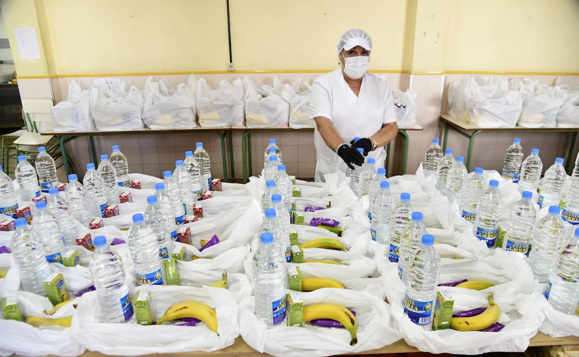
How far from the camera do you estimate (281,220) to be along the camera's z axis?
68.7 inches

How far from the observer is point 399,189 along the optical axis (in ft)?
7.27

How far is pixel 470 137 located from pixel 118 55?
4120mm

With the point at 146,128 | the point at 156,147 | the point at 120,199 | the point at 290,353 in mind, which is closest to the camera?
the point at 290,353

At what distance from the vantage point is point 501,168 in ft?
15.8

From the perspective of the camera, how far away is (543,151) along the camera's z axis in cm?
473

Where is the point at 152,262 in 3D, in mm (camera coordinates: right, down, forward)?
(-531, 325, 1421)

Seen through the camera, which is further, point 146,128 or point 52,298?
point 146,128

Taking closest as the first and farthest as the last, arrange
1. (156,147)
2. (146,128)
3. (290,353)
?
(290,353) → (146,128) → (156,147)

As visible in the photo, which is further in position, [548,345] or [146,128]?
[146,128]

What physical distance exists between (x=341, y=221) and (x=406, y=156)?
2.42 metres

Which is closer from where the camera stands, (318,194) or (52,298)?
(52,298)

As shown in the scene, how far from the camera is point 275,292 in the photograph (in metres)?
1.26

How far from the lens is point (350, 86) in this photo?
2703 mm

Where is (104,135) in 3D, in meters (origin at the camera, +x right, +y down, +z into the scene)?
(-2.32, -0.54, 4.57)

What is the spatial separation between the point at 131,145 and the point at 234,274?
376 centimetres

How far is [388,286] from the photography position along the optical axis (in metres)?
1.37

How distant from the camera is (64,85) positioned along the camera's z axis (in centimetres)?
441

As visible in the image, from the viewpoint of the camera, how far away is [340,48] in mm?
2590

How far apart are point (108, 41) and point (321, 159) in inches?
123

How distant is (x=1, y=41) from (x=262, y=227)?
814cm

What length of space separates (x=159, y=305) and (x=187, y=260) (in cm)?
30

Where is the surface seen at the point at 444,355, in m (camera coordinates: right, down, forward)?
(0.56, 0.64, 1.33)
